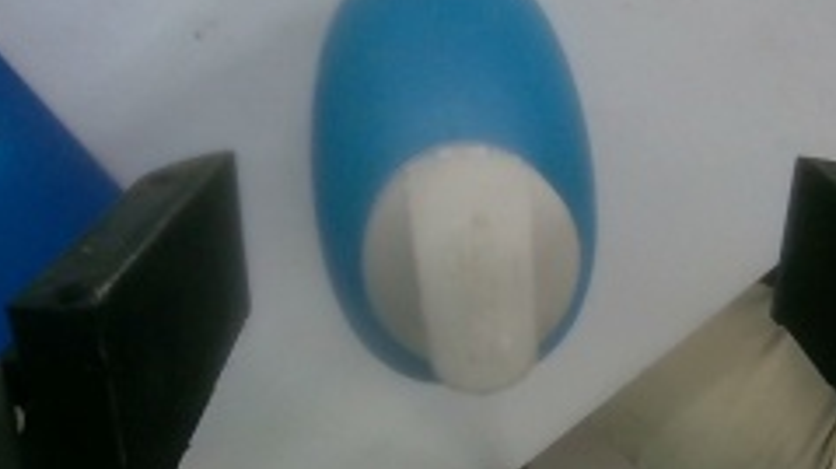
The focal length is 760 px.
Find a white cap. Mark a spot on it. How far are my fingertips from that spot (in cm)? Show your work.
Where the fingertips would meet: at (502, 226), depth ≈ 11.4 cm
White cap: at (470, 232), depth ≈ 10.5 cm
Ahead = object depth − fingertip depth = 10.5 − 11.4 = -0.9 cm
Right of the fingertips ≈ -0.5 cm
Down from the fingertips ≈ 0.0 cm
Straight-line distance = √(ahead² + right² + down²) = √((-0.9)² + (-0.5)² + 0.0²) = 1.0 cm
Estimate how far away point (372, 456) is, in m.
0.321
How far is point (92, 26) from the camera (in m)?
0.283
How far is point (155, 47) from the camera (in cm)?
28.6
